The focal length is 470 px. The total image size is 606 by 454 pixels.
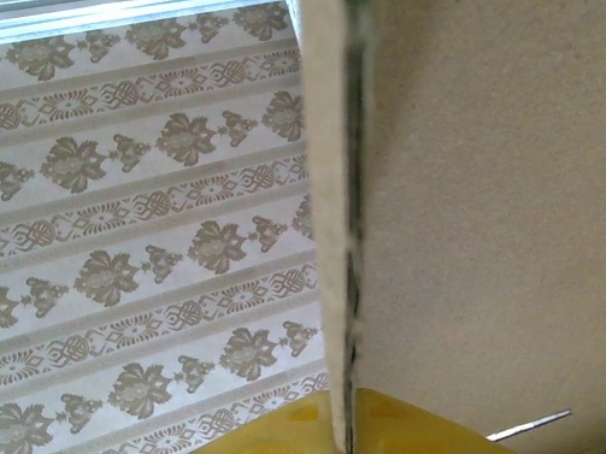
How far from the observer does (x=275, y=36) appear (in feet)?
2.09

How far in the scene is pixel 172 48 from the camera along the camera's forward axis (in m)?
0.61

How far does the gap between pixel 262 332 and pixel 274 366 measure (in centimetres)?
4.6

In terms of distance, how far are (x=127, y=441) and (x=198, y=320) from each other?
0.16 m

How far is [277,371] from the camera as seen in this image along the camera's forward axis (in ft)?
1.98

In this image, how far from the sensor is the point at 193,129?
0.61 metres

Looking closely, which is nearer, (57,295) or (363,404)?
(363,404)

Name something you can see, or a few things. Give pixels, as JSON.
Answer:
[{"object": "paper box", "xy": [527, 187]}]

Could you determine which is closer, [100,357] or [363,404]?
[363,404]

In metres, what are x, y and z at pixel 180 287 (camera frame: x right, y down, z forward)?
(-0.151, 0.075, 0.592)

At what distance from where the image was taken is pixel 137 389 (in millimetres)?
575

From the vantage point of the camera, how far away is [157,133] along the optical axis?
1.973ft

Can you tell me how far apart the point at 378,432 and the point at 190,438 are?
22.74 inches

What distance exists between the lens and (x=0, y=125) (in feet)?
1.87

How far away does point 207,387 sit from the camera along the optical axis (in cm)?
58.9

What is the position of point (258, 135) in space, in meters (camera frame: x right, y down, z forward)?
(-0.057, -0.119, 0.623)

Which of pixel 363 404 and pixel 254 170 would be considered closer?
pixel 363 404

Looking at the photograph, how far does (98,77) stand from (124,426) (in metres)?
0.42
